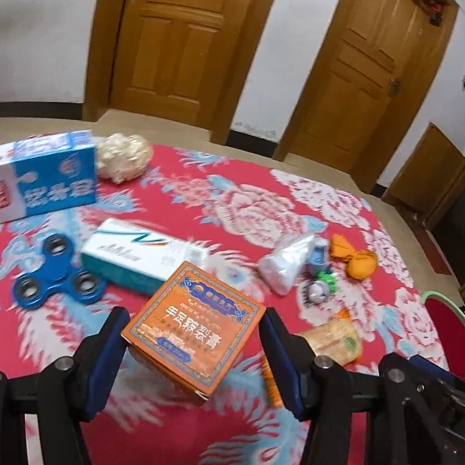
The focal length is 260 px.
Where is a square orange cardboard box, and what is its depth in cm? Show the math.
Location: (196, 323)
Edges: (151, 298), (237, 356)
Size in the image = sqrt((237 - 151)^2 + (356 - 298)^2) = 104 px
True size ≈ 4.3 cm
Distance from the camera = focal length * true size / size in the image = 260 * 4.3 / 104 = 10.8 cm
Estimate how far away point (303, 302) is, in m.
0.222
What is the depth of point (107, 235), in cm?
18.8
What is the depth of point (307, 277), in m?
0.244
